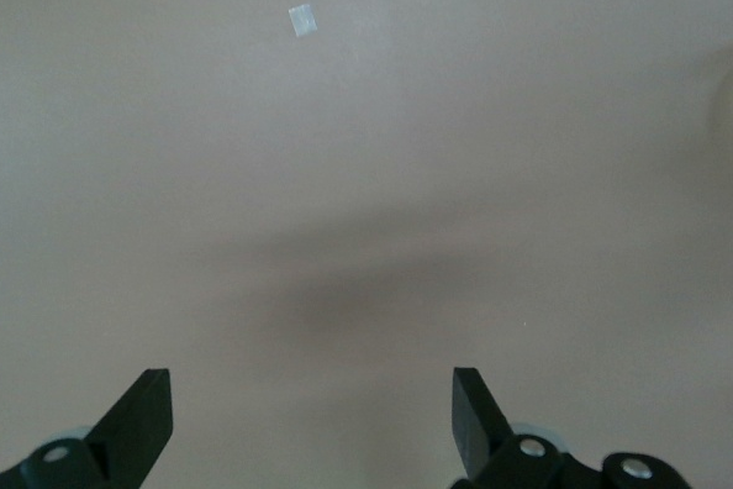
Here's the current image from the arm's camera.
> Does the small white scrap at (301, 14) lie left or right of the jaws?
For the small white scrap at (301, 14), it's left.
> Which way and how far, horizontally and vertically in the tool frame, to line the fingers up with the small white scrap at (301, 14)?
To center the small white scrap at (301, 14) on the tool axis, the gripper moves 3.4 cm left and 23.1 cm up.
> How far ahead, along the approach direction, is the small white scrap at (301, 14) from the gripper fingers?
The small white scrap at (301, 14) is 37.8 cm ahead.
